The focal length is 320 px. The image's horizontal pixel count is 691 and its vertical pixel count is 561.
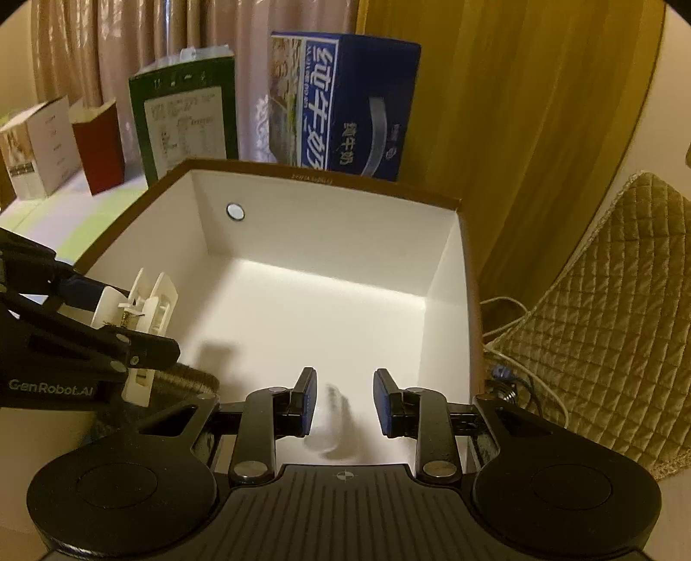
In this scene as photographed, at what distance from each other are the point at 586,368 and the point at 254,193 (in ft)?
1.747

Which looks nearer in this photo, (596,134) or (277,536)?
(277,536)

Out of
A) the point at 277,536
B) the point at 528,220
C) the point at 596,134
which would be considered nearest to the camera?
the point at 277,536

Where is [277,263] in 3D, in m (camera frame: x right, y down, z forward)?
(-0.068, -0.035, 0.320)

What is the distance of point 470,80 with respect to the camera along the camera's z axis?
1.186ft

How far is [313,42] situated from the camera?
0.257 metres

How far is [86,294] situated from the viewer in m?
0.143

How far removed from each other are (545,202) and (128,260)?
2.061 ft

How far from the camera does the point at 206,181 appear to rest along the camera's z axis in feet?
0.860

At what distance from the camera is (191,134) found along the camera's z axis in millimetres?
314

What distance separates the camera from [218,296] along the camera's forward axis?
0.967 ft

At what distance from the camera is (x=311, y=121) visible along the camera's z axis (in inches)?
12.65

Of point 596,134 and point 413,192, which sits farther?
point 596,134

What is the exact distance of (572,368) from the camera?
0.441 metres

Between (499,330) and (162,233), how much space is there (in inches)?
26.96

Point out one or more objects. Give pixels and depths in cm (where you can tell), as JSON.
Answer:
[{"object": "red box", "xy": [99, 146], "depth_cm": 36.7}, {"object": "white box", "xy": [36, 146]}]

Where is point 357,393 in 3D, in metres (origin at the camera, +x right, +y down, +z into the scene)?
(0.010, 0.074, 0.245)

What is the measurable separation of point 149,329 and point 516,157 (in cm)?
54.7
